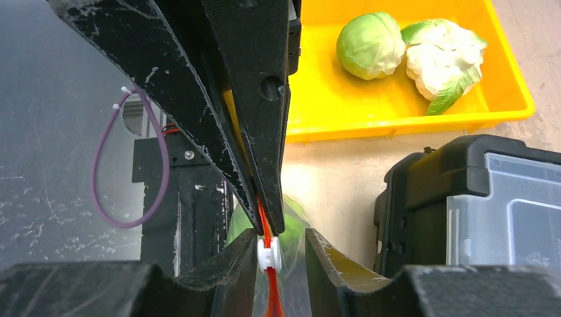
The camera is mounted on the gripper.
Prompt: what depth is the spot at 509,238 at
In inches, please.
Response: It's 7.2 in away.

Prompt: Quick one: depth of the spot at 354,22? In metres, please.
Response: It's 0.410 m away.

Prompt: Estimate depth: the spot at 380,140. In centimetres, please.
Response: Looks like 43.1 cm.

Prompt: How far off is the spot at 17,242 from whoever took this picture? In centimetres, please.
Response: 36.9 cm from the camera.

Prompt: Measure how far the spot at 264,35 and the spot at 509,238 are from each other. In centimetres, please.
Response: They're about 20.2 cm apart.

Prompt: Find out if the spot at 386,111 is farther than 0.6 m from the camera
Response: No

